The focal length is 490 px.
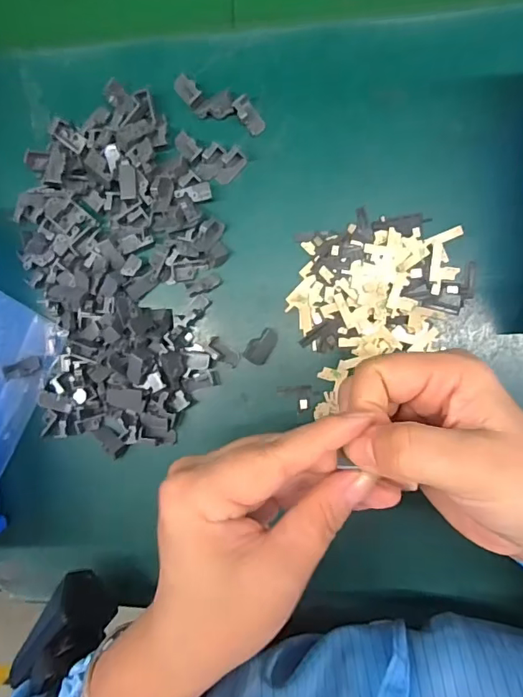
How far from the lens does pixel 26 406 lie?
0.320 m

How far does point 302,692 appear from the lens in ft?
0.714

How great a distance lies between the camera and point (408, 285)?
0.290 meters

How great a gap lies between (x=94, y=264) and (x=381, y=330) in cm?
18.0

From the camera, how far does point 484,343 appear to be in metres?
0.289

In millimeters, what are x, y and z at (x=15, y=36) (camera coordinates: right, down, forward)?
(-164, -208, 329)

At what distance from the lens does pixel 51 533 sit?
32.6 cm

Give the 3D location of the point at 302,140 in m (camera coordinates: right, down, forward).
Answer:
(0.025, -0.125, 0.298)

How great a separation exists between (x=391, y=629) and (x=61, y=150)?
0.333 metres

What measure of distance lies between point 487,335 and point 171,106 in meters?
0.236

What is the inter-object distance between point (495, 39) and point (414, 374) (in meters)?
0.217

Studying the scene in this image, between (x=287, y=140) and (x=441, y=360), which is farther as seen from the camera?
(x=287, y=140)

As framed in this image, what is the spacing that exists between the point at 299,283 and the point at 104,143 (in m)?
0.148

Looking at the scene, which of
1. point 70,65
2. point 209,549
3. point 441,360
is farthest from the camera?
point 70,65

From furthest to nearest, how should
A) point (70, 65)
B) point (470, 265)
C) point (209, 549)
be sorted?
point (70, 65), point (470, 265), point (209, 549)

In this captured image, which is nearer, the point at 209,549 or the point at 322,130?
the point at 209,549

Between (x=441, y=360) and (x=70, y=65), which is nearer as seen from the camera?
(x=441, y=360)

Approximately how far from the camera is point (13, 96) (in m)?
0.323

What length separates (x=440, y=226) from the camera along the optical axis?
28.8 cm

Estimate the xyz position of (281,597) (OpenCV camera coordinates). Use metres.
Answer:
(0.007, 0.092, 0.182)

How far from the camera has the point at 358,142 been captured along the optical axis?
0.295m

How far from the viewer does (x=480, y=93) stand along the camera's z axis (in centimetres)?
28.5
